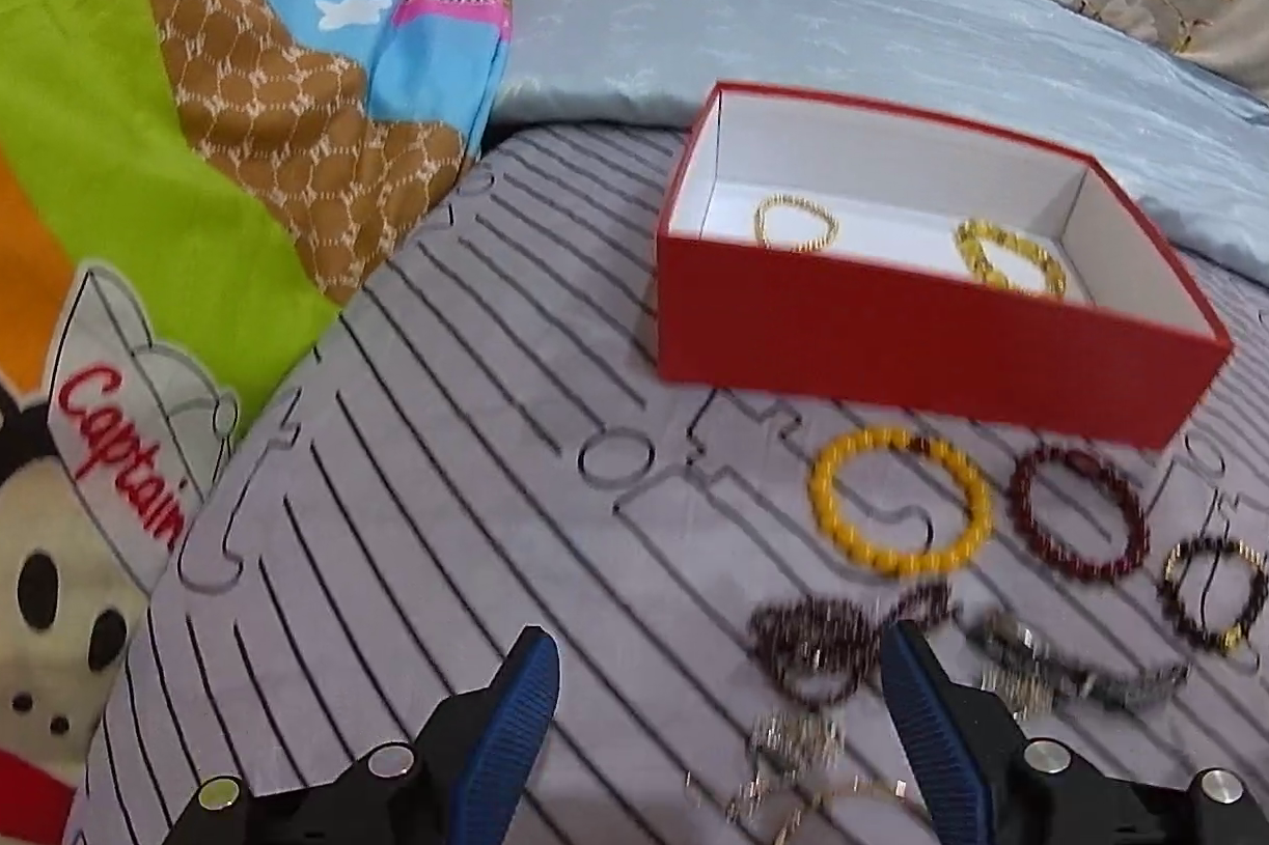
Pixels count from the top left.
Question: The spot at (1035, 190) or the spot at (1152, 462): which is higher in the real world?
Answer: the spot at (1035, 190)

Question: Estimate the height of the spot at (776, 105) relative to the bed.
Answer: around 49mm

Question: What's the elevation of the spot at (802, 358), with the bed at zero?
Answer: around 20mm

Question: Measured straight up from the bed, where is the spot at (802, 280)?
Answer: around 55mm

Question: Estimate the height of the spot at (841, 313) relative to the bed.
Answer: around 43mm

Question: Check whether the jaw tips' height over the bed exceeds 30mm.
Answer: yes

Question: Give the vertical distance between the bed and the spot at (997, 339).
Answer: around 44mm

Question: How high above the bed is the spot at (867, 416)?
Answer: around 0mm

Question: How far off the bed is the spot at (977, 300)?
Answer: around 59mm

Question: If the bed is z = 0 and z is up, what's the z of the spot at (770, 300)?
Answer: around 45mm

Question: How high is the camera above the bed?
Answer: around 174mm

